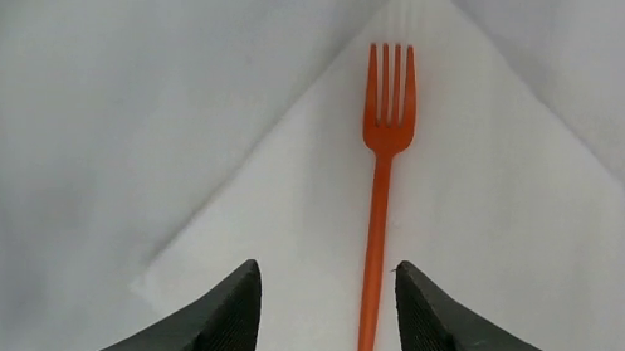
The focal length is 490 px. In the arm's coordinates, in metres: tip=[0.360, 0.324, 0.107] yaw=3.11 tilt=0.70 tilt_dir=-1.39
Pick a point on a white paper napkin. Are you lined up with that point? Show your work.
White paper napkin: at (517, 223)
Going straight down, the gripper lands at: (367, 207)
Offset right in the picture ≈ 0.071 m
Offset up in the picture ≈ -0.006 m
Picture right, in the arm's axes = (cos(yaw), sin(yaw)) = (cos(3.11), sin(3.11)) = (-1.000, 0.032)
Picture up, in the arm's axes = (-sin(yaw), cos(yaw)) = (-0.032, -1.000)
Move = offset right × picture right + offset up × picture up = 0.071 × (-1.000, 0.032) + (-0.006) × (-0.032, -1.000) = (-0.071, 0.008) m
New position = tip + move = (0.360, 0.324) + (-0.071, 0.008) = (0.289, 0.332) m
Distance to move = √((-0.071)² + 0.008²) = 0.071 m
Lined up (within 0.02 m)? 0.071 ≥ 0.02, so no
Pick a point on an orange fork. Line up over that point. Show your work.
Orange fork: at (377, 223)
Going straight down, the gripper lands at: (367, 207)
Offset right in the picture ≈ 0.005 m
Offset up in the picture ≈ -0.008 m
Picture right, in the arm's axes = (cos(yaw), sin(yaw)) = (cos(3.11), sin(3.11)) = (-1.000, 0.032)
Picture up, in the arm's axes = (-sin(yaw), cos(yaw)) = (-0.032, -1.000)
Move = offset right × picture right + offset up × picture up = 0.005 × (-1.000, 0.032) + (-0.008) × (-0.032, -1.000) = (-0.005, 0.008) m
New position = tip + move = (0.360, 0.324) + (-0.005, 0.008) = (0.355, 0.332) m
Distance to move = √((-0.005)² + 0.008²) = 0.009 m
Lined up already (within 0.02 m)? 0.009 < 0.02, so yes
